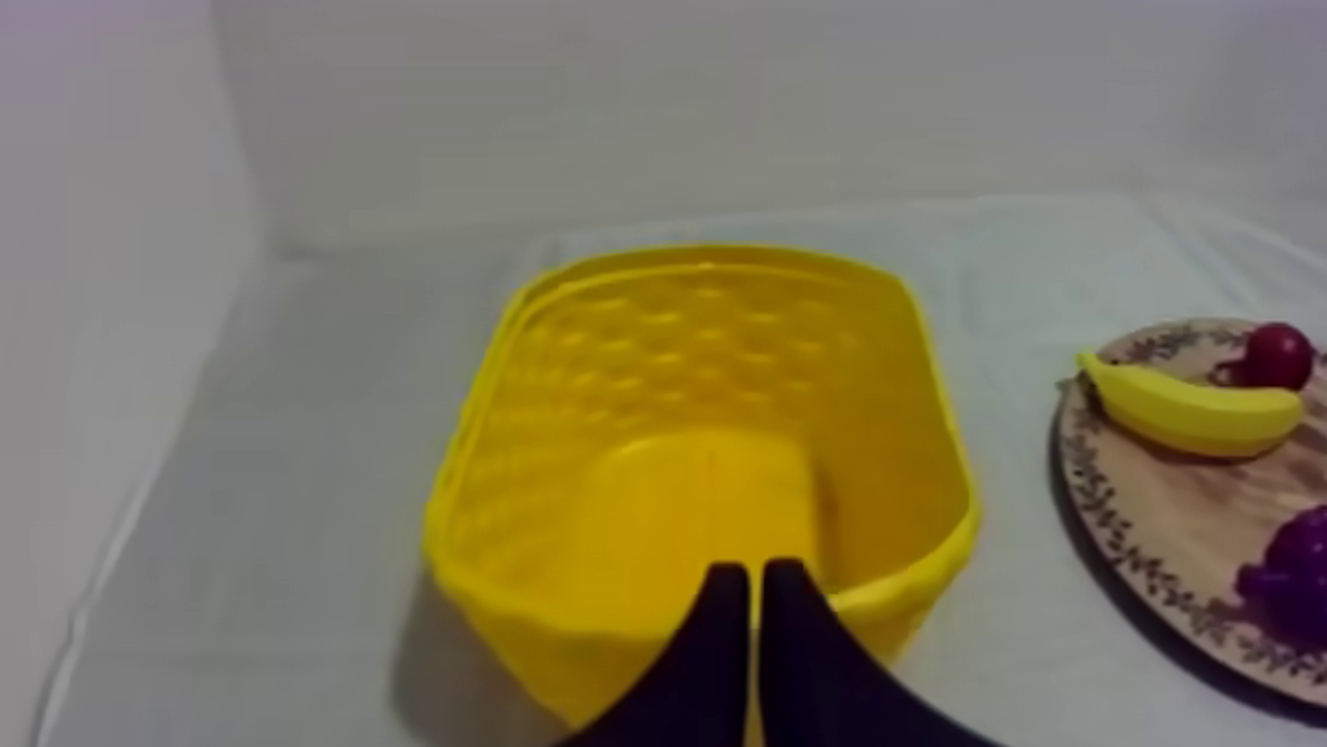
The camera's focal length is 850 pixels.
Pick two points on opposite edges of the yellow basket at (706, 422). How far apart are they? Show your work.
Real span ~ 19.5 cm
Opposite edges: (427, 526), (950, 415)
Span in the image = sqrt((950 - 427)**2 + (526 - 415)**2) = 535 px
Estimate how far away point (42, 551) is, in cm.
34.8
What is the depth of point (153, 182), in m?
0.49
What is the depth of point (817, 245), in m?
0.65
